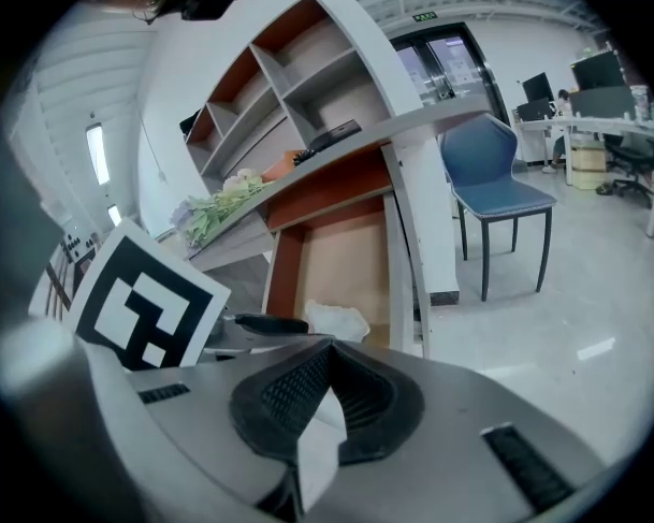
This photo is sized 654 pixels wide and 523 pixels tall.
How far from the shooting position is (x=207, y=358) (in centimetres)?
6.2

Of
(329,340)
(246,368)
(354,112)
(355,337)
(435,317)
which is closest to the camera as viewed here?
(246,368)

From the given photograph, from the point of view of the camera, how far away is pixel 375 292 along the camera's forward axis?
0.639 ft

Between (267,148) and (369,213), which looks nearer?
(369,213)

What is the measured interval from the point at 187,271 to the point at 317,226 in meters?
0.243

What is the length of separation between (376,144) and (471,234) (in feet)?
4.182

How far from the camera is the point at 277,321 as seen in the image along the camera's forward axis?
0.172 metres

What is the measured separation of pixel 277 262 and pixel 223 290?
182 mm

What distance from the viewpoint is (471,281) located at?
678 mm

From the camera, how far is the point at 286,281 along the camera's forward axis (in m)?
0.263

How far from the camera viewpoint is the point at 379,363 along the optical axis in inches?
2.80

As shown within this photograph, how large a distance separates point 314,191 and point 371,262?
12.2 centimetres

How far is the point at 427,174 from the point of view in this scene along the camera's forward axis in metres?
0.416

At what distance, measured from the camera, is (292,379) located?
67mm

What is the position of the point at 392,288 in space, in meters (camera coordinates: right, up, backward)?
(0.058, -0.024, -0.134)

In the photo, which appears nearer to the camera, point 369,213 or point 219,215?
point 369,213

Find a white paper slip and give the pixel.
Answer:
(318,453)

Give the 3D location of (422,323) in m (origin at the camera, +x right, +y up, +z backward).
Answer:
(0.166, -0.110, -0.246)
